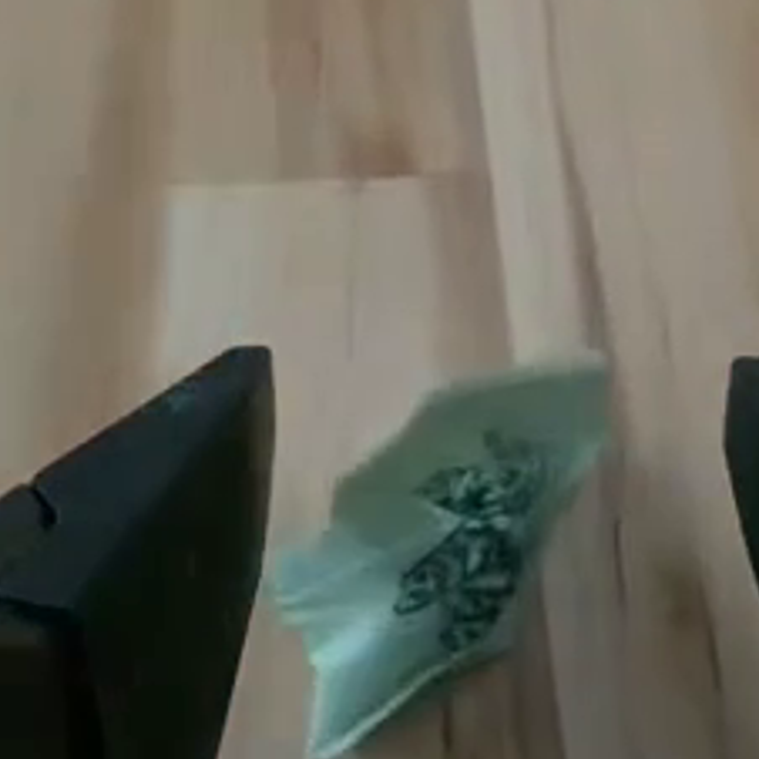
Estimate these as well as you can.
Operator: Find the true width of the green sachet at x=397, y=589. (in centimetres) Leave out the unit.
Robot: 2.4
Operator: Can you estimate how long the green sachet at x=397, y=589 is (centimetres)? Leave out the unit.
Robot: 4.7
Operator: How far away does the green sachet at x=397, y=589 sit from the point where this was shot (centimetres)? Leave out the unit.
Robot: 11.9
